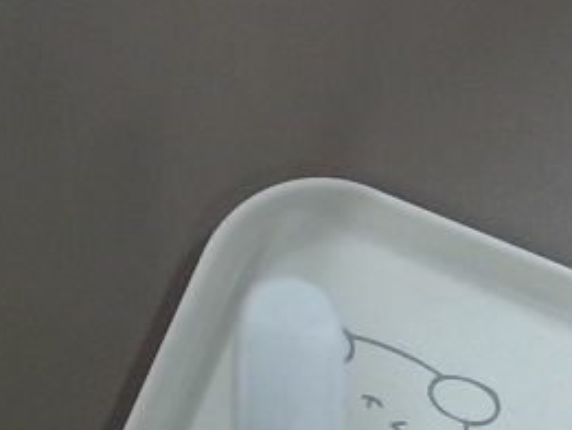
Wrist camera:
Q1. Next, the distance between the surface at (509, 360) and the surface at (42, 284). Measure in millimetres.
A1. About 129 mm, straight-line.

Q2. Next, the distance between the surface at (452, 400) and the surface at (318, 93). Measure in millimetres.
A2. About 97 mm, straight-line.

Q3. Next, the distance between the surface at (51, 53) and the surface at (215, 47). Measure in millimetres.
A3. About 49 mm, straight-line.

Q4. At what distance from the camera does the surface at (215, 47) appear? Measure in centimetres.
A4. The depth is 30.8 cm.

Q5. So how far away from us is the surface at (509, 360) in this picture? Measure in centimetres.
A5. The depth is 28.1 cm.

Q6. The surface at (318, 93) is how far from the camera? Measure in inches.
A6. That's 12.1 in.

